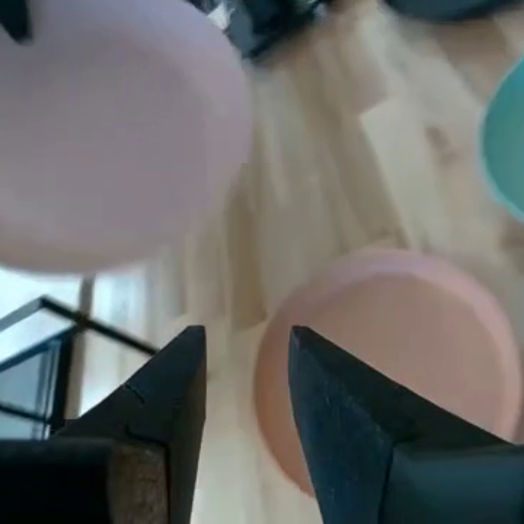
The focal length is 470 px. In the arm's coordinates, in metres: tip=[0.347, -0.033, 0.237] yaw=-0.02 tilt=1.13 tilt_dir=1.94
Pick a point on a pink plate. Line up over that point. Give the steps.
Pink plate: at (408, 313)
Spot straight below the gripper: (502, 504)
Offset right in the picture ≈ -0.020 m
Offset up in the picture ≈ 0.130 m
Picture right, in the arm's axes = (cos(yaw), sin(yaw)) = (cos(-0.02), sin(-0.02)) = (1.000, -0.020)
Picture up, in the arm's axes = (-sin(yaw), cos(yaw)) = (0.020, 1.000)
Move = offset right · picture right + offset up · picture up = -0.020 · (1.000, -0.020) + 0.130 · (0.020, 1.000) = (-0.017, 0.130) m
Goal = tip + move = (0.347, -0.033) + (-0.017, 0.130) = (0.330, 0.097) m
Length of the move = √((-0.017)² + 0.130²) = 0.131 m
Already lined up (within 0.02 m)? 0.131 ≥ 0.02, so no
